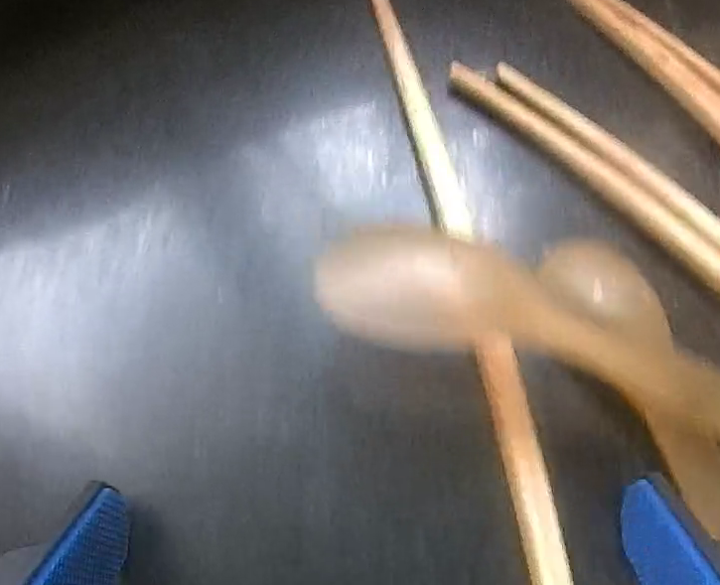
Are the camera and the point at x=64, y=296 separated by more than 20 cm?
no
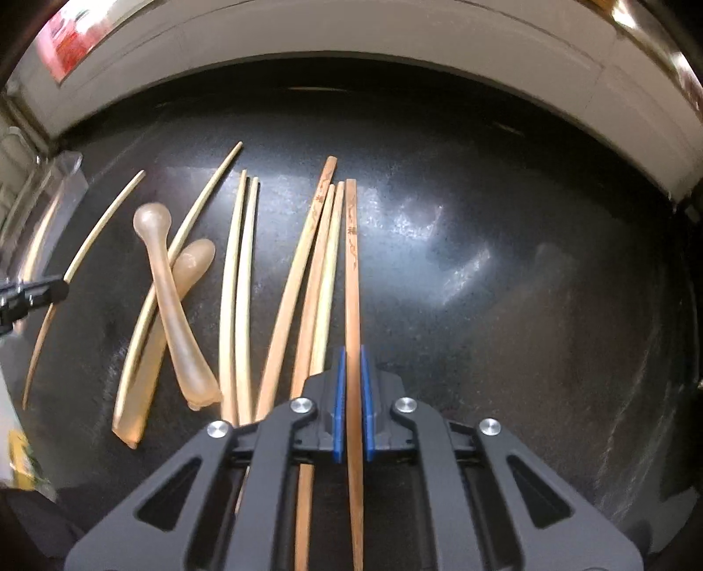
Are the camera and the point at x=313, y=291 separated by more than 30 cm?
no
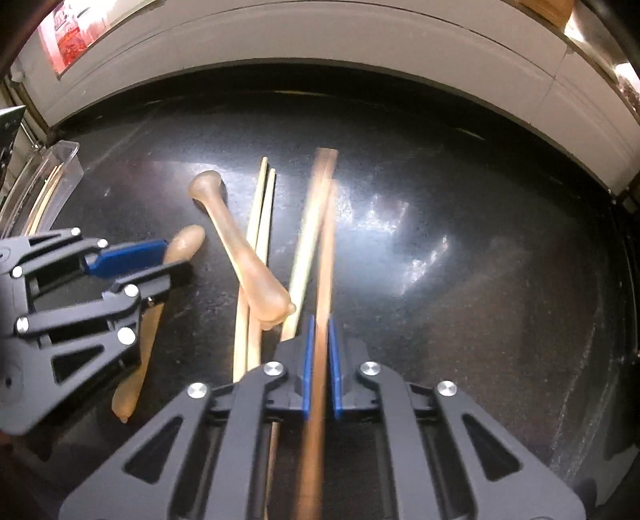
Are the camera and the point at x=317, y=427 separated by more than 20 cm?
no
